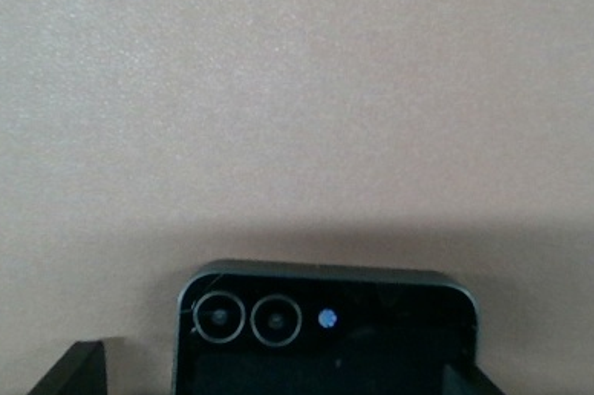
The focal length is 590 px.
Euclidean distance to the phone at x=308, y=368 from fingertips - 30 mm
